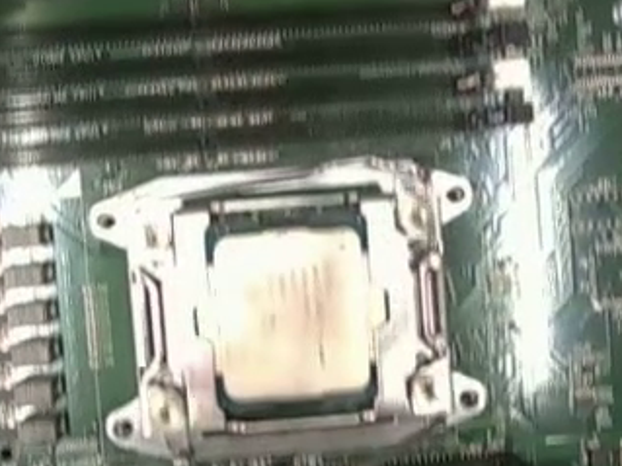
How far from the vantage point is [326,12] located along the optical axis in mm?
209

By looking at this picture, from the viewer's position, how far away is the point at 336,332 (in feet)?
0.675

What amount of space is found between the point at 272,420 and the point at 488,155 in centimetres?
9.4

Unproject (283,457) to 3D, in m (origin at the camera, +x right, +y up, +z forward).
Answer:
(-0.008, -0.061, 0.212)

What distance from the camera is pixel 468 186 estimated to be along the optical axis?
0.216 m

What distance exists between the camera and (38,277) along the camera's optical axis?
0.653 ft

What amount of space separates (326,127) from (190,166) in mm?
38

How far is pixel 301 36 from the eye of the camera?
208 millimetres

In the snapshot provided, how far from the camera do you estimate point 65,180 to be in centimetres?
20.5

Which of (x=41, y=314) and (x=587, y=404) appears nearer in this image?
(x=41, y=314)

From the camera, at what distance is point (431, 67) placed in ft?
0.691

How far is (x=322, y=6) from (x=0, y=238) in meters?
0.106

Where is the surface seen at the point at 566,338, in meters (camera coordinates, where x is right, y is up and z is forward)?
(0.071, -0.029, 0.220)

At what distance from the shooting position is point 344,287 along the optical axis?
0.674 feet

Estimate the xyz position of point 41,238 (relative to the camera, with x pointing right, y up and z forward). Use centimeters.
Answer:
(-7.2, -0.2, 20.3)

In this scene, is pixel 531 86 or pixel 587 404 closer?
pixel 531 86

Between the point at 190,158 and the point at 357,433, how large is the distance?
0.088 metres

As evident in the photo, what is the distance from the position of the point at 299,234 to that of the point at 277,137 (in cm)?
2.7

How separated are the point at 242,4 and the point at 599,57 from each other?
100 millimetres

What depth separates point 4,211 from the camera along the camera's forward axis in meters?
0.204
